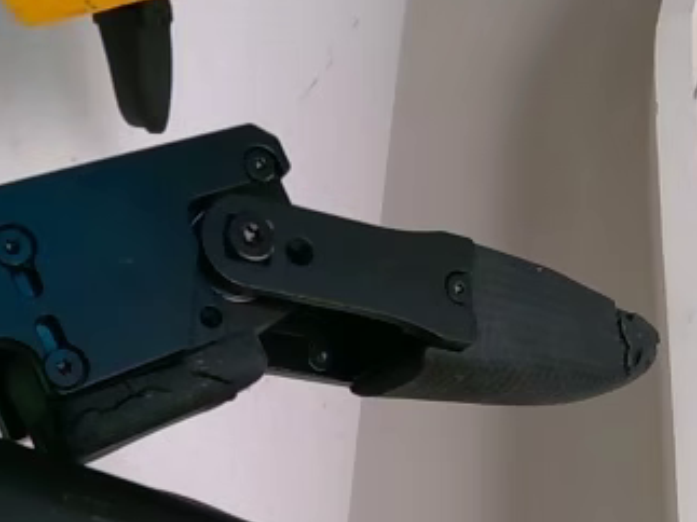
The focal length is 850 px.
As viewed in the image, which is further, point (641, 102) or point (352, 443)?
point (641, 102)

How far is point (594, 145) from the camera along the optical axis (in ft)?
2.841

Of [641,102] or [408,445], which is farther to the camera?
[641,102]

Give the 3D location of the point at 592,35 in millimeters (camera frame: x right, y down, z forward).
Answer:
(252, -231, 923)

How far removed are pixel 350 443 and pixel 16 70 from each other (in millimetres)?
465

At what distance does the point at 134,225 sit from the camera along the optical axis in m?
0.088

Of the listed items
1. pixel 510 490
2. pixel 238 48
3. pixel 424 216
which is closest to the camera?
pixel 238 48

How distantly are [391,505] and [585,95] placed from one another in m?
0.466

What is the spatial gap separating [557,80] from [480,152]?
11.8 centimetres

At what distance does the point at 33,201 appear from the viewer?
0.273ft

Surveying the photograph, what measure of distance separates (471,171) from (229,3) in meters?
0.405

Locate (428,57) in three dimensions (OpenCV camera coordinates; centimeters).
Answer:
(8.1, -20.8, 90.9)

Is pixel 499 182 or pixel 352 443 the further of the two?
pixel 499 182

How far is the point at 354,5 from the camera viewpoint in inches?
29.45

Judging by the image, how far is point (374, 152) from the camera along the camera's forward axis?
0.796 m

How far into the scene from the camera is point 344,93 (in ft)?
2.333

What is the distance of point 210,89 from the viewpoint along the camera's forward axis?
0.473 metres

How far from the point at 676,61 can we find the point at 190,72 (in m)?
0.524

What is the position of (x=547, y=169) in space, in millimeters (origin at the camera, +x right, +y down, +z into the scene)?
(193, -88, 856)

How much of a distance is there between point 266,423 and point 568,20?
60.1cm

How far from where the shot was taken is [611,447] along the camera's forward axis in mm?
702

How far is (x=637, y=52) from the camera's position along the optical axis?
91.2cm

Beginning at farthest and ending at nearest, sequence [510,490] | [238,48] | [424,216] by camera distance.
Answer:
[424,216], [510,490], [238,48]
